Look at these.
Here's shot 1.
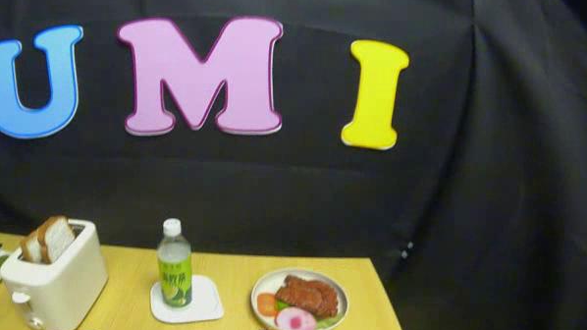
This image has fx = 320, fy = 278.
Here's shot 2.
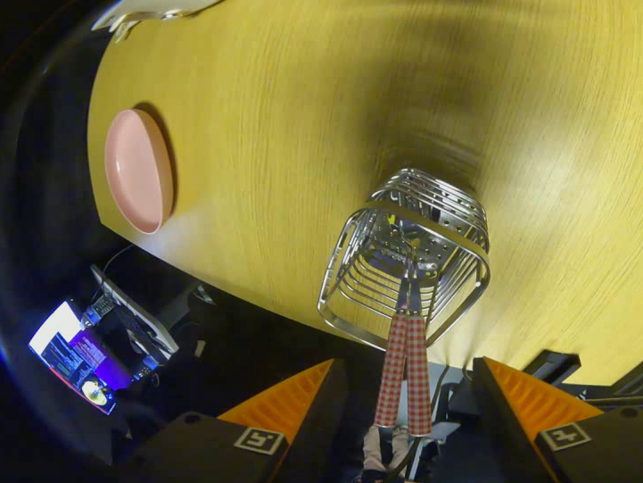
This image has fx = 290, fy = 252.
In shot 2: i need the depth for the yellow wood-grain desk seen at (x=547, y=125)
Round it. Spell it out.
fourteen centimetres
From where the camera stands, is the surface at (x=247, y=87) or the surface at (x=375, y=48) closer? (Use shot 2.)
the surface at (x=375, y=48)
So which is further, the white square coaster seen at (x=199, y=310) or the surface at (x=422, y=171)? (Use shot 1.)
the surface at (x=422, y=171)
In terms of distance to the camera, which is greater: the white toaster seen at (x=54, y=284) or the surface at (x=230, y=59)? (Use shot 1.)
the surface at (x=230, y=59)
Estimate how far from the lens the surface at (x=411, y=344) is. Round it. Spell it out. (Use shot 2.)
thirteen centimetres
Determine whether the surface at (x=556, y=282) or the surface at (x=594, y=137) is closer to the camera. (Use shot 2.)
the surface at (x=594, y=137)
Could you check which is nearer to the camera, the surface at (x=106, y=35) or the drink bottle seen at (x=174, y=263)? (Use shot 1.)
the drink bottle seen at (x=174, y=263)
